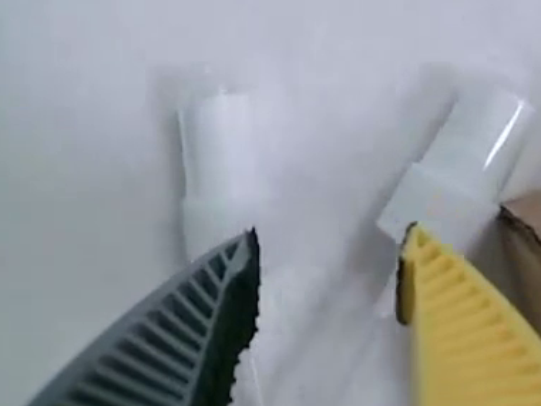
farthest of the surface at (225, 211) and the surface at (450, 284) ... The surface at (225, 211)
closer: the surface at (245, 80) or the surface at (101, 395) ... The surface at (101, 395)
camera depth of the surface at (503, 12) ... 5.3 inches
